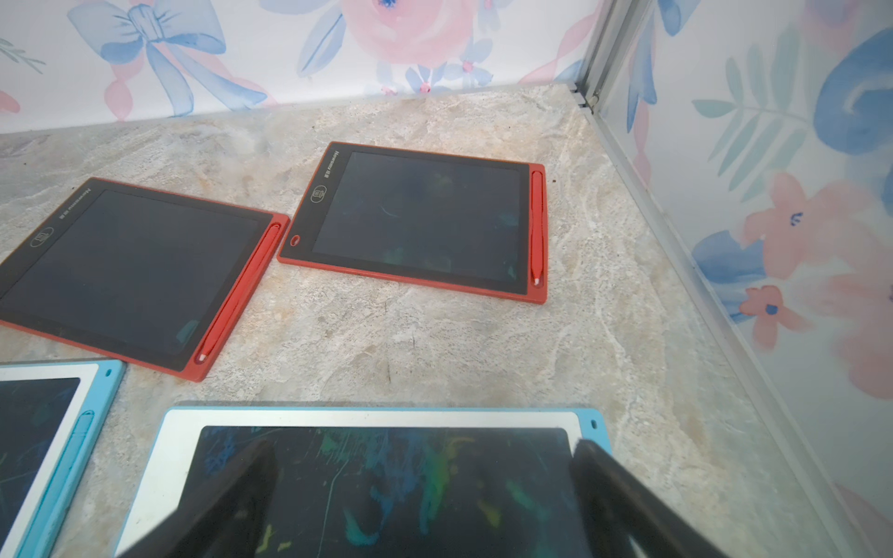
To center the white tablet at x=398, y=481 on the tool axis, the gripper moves 2 cm left and 10 cm down.
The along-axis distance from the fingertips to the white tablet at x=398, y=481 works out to 6 cm.
